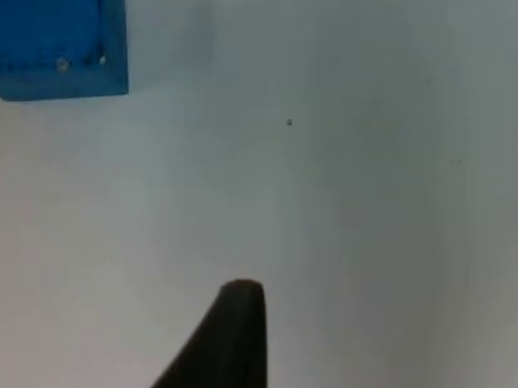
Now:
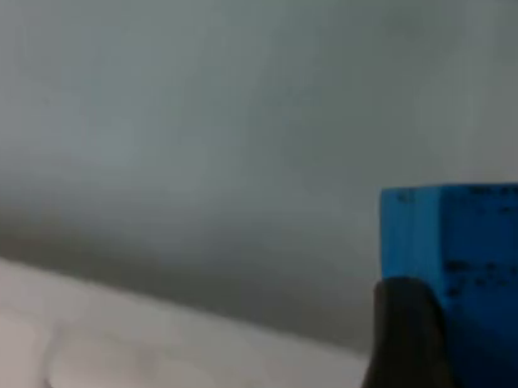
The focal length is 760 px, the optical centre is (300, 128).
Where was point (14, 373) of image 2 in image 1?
out of view
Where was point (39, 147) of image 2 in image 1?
out of view
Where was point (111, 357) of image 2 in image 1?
out of view
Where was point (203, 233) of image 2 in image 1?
out of view
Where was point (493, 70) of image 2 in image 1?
out of view
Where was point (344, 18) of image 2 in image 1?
out of view
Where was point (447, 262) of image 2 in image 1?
moved
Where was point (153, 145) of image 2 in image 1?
out of view
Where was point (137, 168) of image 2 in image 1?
out of view
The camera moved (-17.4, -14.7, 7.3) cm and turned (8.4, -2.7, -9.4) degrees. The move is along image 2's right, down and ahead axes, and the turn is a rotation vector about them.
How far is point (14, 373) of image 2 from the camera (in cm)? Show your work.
Same point in image 1: out of view, so can't triangulate
Estimated depth ≈ 26.9 cm
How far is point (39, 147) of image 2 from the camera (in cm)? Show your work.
Same point in image 1: out of view, so can't triangulate
Estimated depth ≈ 29.5 cm
